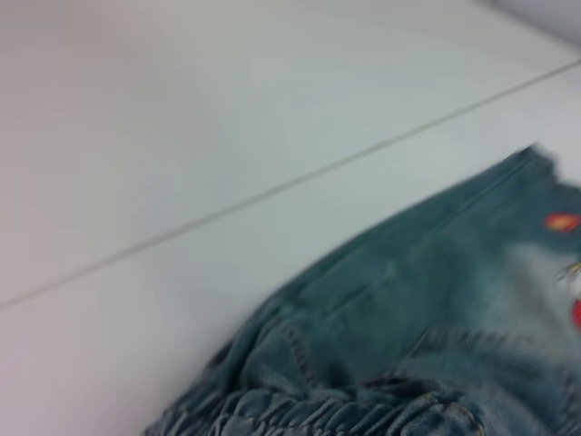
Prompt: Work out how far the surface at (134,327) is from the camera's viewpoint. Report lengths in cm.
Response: 35.9cm.

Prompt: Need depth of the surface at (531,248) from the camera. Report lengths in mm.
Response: 468mm.

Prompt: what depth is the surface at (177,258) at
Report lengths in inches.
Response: 16.1in.

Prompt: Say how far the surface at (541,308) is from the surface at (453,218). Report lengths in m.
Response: 0.103m.

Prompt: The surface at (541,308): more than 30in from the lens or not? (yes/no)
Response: No.

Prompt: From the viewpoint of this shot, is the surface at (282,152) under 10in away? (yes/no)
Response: No.

